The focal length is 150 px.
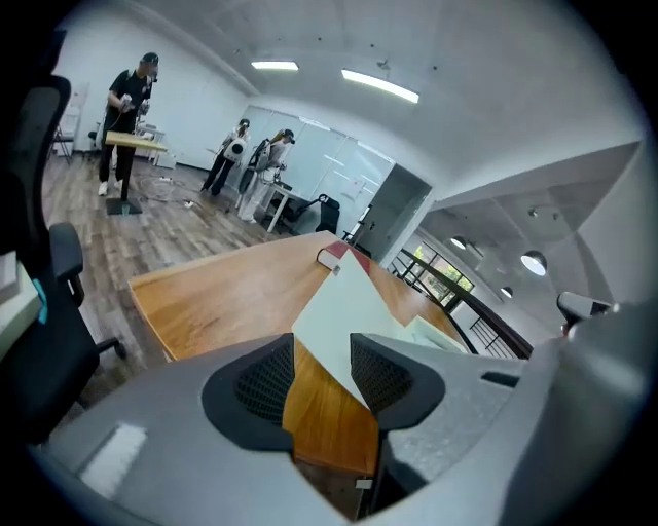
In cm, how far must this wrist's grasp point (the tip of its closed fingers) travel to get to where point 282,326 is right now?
15.4

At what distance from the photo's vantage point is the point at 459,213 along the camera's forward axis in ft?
13.064

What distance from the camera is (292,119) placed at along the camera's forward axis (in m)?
2.829

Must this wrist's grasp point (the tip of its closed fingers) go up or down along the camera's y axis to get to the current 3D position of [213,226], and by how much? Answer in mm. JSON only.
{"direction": "up", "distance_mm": 467}

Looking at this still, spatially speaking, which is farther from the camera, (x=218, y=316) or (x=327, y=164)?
(x=327, y=164)

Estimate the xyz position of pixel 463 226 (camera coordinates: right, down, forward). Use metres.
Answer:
(4.845, -1.173, 4.343)

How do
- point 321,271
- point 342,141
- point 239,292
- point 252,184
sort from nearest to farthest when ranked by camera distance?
point 239,292 < point 321,271 < point 252,184 < point 342,141

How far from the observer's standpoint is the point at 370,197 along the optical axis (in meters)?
2.877

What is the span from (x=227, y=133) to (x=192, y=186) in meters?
2.294

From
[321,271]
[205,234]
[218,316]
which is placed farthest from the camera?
[205,234]

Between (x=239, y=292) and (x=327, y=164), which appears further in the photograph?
(x=327, y=164)

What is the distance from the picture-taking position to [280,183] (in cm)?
250.1

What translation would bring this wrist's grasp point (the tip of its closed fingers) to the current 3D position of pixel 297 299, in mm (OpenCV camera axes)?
(-65, 28, 197)

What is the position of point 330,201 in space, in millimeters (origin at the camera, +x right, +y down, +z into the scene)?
(95, -1101, 2832)

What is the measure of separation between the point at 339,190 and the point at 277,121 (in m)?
2.424

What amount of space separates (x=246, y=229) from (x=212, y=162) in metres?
3.220

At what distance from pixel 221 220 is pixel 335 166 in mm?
2357

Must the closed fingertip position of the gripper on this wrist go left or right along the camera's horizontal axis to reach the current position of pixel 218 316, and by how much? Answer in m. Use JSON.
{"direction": "left", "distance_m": 0.157}

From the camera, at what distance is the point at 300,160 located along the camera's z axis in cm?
300.6

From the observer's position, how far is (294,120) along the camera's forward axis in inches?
111.24

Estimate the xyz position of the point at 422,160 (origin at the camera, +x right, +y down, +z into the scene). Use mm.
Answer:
(1872, -1926, 2421)

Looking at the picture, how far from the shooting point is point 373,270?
80.0 centimetres

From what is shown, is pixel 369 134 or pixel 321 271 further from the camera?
pixel 369 134

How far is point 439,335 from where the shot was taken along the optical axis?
14.21 inches

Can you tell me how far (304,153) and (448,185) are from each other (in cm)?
302.6

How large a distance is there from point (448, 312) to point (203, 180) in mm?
4758

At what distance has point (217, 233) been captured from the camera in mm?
1605
